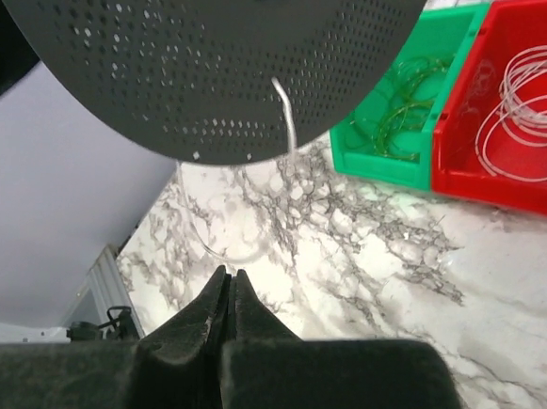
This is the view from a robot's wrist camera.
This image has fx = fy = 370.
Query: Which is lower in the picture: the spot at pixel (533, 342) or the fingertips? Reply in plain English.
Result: The spot at pixel (533, 342) is lower in the picture.
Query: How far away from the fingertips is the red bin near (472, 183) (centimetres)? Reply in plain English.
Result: The gap from the gripper tips to the red bin near (472, 183) is around 29.5 centimetres.
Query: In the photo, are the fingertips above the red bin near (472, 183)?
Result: No.
